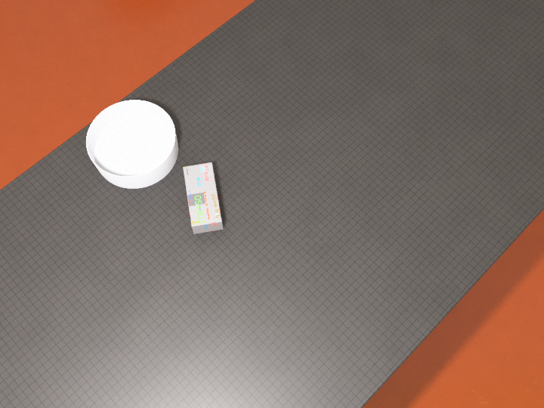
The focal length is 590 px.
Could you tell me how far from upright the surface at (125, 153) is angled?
90 degrees

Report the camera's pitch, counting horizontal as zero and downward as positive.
66 degrees

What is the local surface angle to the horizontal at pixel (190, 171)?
0 degrees

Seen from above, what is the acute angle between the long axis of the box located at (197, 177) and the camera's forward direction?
12 degrees

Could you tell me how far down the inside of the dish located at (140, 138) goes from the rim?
3.6cm

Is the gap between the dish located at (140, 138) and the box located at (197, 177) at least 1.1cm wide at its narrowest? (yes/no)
yes

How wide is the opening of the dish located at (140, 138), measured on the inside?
13.1cm

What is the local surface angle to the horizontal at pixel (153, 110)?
88 degrees

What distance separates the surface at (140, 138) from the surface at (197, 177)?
12.8cm

